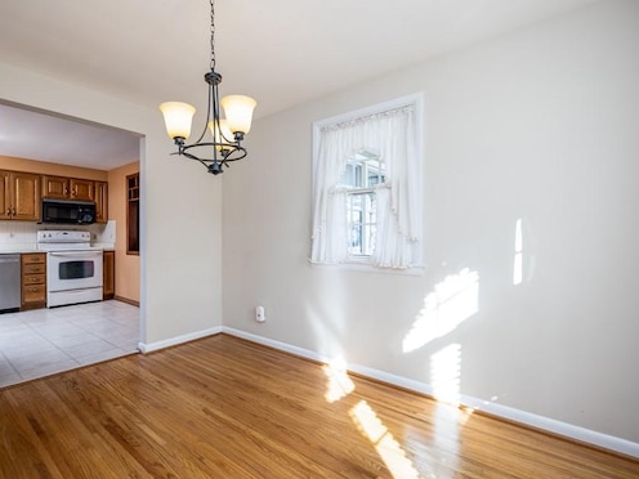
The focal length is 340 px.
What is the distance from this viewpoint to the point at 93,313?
504 cm

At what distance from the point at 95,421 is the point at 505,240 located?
296 centimetres

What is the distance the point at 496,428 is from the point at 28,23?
395 cm

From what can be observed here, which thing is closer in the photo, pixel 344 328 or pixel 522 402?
pixel 522 402

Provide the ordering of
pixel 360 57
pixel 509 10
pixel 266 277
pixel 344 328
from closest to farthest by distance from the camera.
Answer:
pixel 509 10
pixel 360 57
pixel 344 328
pixel 266 277

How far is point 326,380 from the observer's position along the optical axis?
9.62 feet

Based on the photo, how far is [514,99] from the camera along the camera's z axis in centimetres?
241

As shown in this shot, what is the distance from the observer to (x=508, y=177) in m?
2.43

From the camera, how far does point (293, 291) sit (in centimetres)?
354

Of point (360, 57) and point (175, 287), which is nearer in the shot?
point (360, 57)

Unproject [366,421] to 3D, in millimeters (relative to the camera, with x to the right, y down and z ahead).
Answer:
(294, 1202, 2290)

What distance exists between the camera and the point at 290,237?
3.56 m

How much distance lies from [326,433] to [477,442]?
2.91 ft

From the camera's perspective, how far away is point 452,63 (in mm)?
2636

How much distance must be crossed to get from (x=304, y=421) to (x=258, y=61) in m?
2.63

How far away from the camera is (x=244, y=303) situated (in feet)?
13.0

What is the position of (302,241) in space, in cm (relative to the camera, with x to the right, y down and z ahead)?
(-20, 2, 347)

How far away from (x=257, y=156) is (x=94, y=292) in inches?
175

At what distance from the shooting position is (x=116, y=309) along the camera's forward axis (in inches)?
211

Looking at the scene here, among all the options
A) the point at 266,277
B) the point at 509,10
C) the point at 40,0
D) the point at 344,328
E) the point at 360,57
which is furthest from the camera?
the point at 266,277

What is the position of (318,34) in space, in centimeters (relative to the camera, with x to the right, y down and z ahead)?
(-2, -138, 231)

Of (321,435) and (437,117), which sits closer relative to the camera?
(321,435)

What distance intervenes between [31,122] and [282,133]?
302 cm
